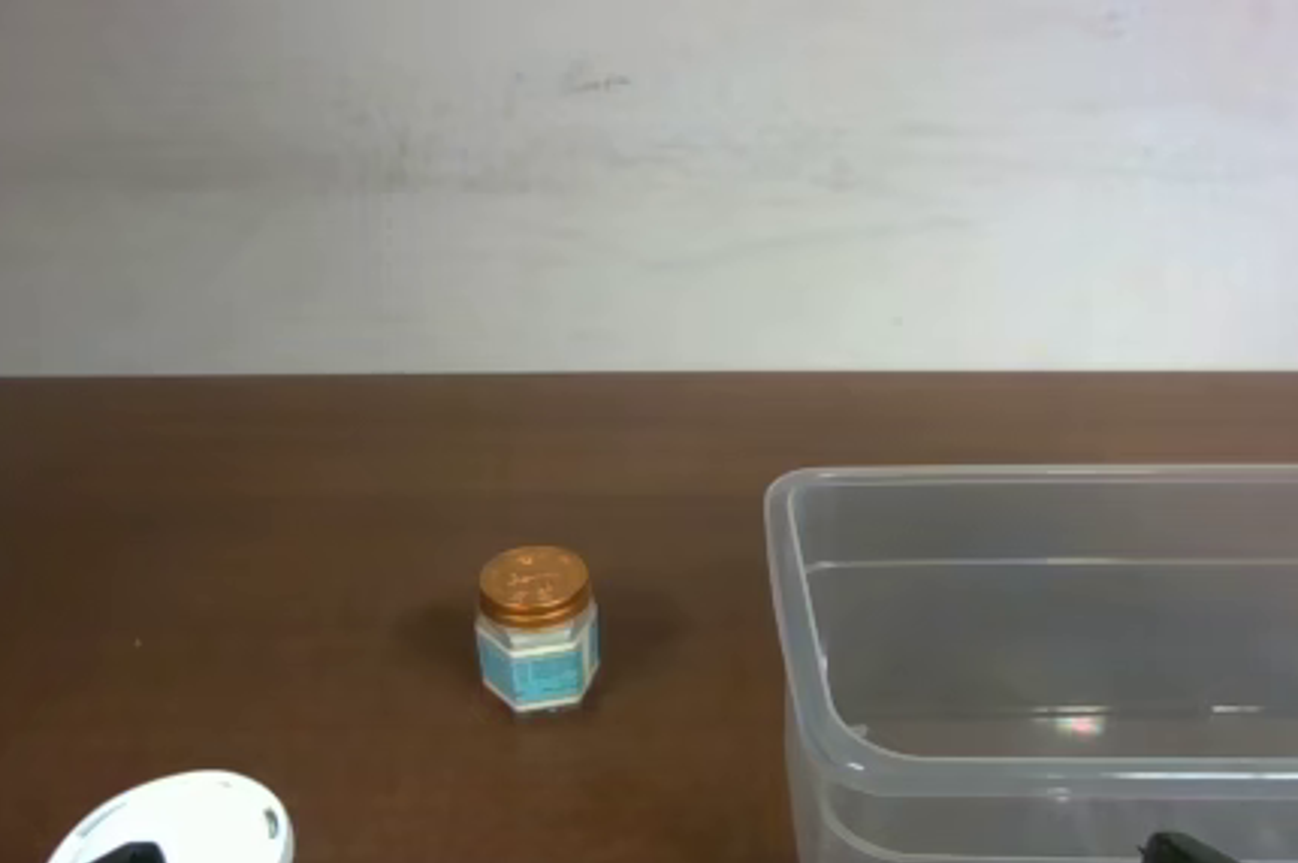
* **width of the gold-lidded Tiger Balm jar in scene:** 41 millimetres
